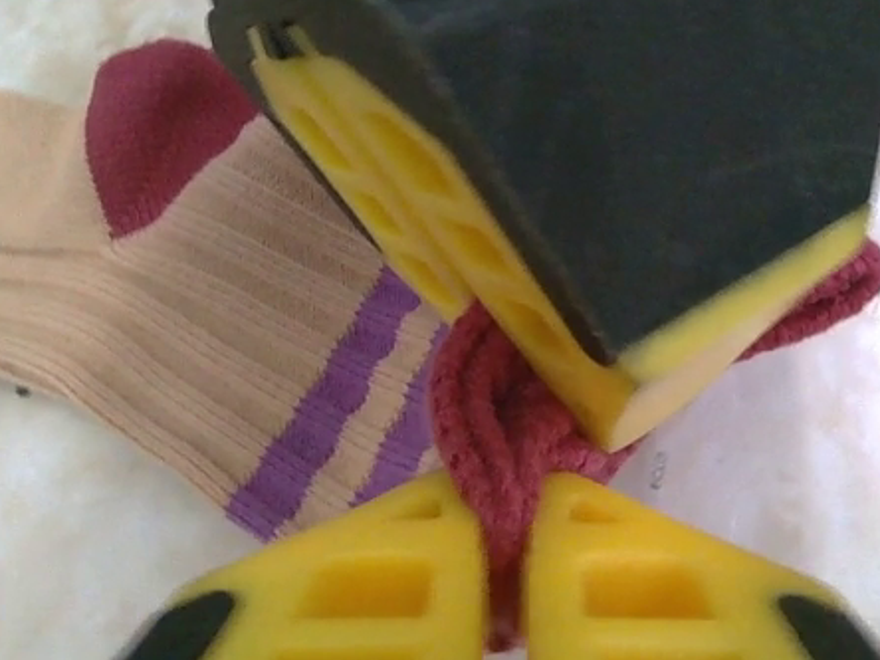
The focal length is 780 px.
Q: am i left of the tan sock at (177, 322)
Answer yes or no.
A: No.
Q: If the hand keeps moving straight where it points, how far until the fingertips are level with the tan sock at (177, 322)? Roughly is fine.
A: Approx. 7 cm.
